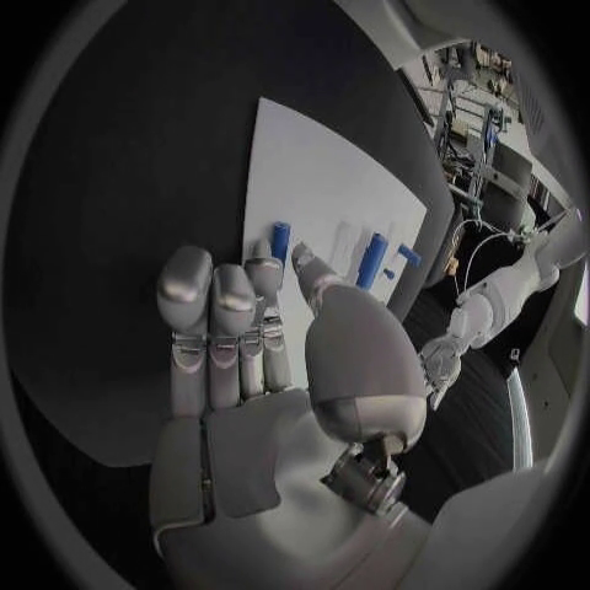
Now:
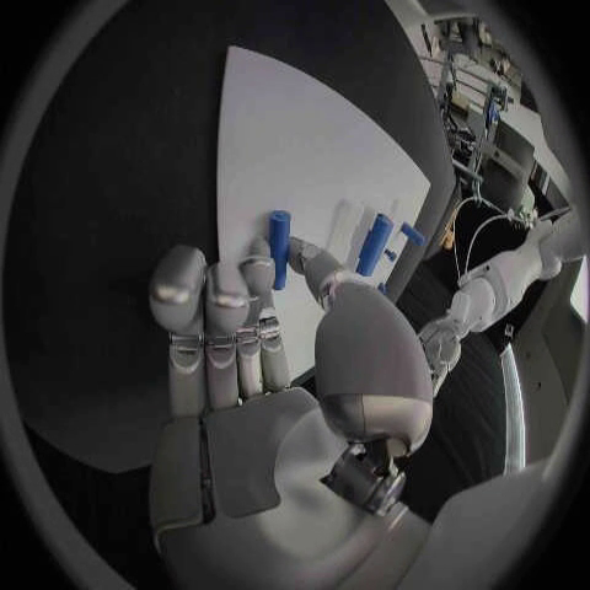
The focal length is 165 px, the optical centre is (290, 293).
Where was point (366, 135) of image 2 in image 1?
[363, 167]
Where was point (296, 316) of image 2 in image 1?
[302, 324]
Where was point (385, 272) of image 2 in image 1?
[385, 290]
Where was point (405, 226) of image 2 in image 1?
[402, 247]
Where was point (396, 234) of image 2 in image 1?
[394, 254]
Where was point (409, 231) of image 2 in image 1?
[407, 252]
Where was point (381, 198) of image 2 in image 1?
[379, 221]
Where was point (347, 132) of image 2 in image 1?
[347, 165]
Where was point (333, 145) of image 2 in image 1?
[335, 176]
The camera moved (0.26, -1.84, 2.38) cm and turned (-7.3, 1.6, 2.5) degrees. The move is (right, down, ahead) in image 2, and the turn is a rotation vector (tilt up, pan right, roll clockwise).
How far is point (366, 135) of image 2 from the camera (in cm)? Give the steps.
Same point in image 1: (363, 167)
Lens distortion: too large to triangulate
Estimated depth ≈ 10.8 cm
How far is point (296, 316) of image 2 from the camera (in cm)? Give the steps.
Same point in image 1: (302, 324)
Lens distortion: too large to triangulate
Estimated depth ≈ 19.9 cm
